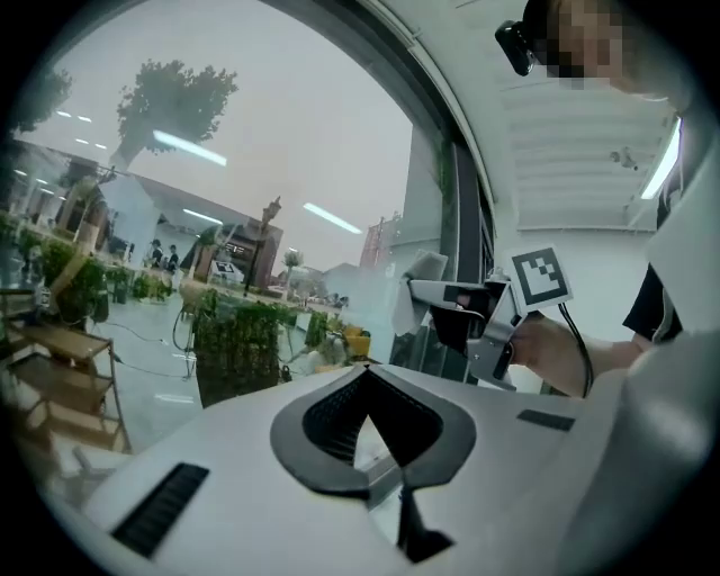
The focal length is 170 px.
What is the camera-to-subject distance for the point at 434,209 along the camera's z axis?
3.295 ft

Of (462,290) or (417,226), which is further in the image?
(417,226)

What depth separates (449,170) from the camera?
980 millimetres

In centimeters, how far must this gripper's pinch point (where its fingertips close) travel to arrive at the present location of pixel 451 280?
87.8

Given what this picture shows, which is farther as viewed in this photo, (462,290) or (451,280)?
(451,280)

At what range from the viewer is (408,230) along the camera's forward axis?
89.7cm

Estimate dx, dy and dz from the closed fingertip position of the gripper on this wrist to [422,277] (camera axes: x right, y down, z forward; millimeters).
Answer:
(75, -65, 116)

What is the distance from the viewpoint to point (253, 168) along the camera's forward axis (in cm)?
44.2

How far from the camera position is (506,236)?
1.422 meters

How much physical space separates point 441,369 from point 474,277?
1.640ft

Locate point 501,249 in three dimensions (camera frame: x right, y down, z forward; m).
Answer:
(1.431, -0.378, 1.442)

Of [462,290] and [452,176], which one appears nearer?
[462,290]

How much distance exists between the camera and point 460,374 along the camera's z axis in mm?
705

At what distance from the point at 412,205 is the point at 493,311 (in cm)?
91.5

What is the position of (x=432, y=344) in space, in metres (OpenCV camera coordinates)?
(0.369, 0.309, 0.824)

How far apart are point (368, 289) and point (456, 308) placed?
1.968ft

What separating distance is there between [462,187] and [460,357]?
101.3cm

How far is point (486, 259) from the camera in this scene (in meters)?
1.357

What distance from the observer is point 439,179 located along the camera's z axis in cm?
102.3

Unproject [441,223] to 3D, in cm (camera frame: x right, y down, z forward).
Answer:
(49.9, -39.3, 97.3)

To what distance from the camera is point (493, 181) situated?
1.310 meters

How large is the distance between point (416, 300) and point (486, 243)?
1428 mm

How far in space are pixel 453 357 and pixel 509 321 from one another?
75.8 centimetres
